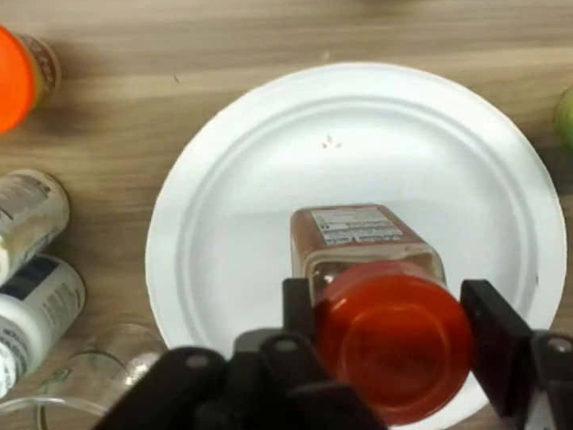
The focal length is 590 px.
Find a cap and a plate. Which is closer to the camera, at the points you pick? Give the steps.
Cap: at (395, 355), depth ≈ 15.0 cm
Plate: at (239, 209), depth ≈ 31.6 cm
Compare the depths: 15.0 < 31.6
Closer: cap
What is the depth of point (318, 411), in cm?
9.5
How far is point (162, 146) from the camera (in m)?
0.309
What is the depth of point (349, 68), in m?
0.275
